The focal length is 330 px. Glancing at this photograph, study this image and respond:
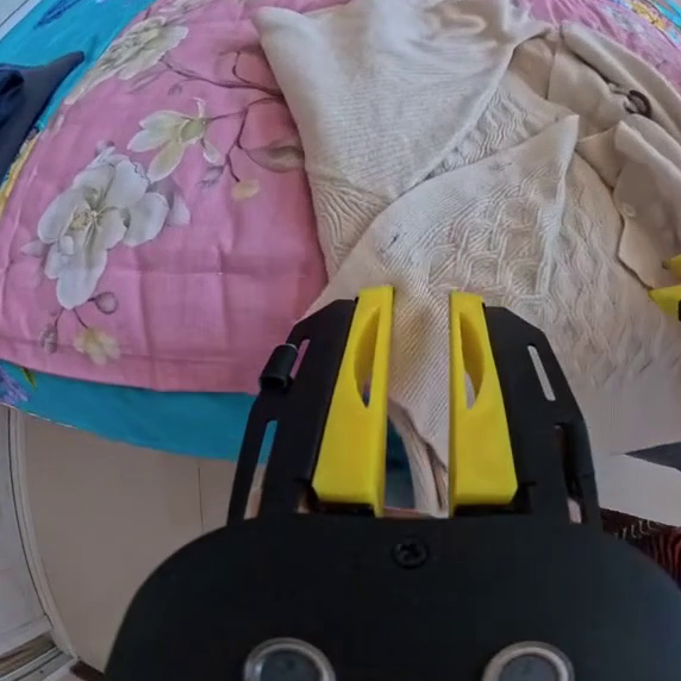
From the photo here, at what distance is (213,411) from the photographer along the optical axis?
0.832 feet

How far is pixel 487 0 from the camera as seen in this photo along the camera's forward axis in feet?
0.855

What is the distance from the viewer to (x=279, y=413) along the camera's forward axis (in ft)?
0.273

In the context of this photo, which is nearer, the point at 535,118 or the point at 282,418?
the point at 282,418

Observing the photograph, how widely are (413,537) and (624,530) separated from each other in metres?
0.520

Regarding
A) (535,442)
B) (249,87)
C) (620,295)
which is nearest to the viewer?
(535,442)

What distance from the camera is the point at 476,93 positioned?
0.241m

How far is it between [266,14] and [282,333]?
33.7cm

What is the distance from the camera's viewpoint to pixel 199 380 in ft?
0.790

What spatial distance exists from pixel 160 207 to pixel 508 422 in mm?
274

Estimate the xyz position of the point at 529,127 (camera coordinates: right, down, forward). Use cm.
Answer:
(16.9, -19.8, 23.4)

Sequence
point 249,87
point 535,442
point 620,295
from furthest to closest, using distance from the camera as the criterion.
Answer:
point 249,87, point 620,295, point 535,442

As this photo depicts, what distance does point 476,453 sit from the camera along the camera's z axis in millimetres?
67

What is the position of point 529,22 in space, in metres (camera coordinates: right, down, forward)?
(0.231, -0.432, 0.264)

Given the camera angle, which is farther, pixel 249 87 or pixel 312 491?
pixel 249 87

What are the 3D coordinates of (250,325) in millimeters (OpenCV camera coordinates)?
(-63, -9, 232)

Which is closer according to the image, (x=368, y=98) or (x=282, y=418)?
(x=282, y=418)

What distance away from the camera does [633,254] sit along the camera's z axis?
0.671 ft

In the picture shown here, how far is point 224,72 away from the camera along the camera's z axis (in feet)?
0.878

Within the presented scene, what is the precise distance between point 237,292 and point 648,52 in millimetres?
903

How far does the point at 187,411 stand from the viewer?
0.843ft

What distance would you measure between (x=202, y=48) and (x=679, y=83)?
88.7cm

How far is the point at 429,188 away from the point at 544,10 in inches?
22.89
